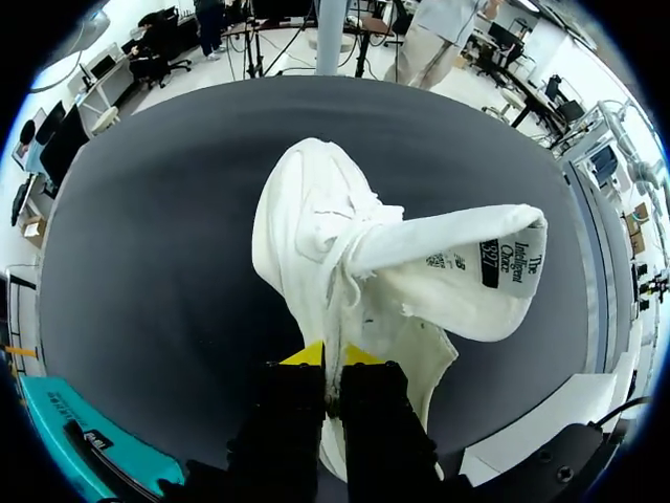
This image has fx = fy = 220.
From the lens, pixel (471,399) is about twenty centimetres away.
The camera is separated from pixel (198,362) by nineteen centimetres.
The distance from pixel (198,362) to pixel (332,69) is ninety-seven centimetres.
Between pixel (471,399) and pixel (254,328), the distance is twenty-nine centimetres.
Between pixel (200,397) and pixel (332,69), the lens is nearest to pixel (200,397).
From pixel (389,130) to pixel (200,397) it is forty-five centimetres.
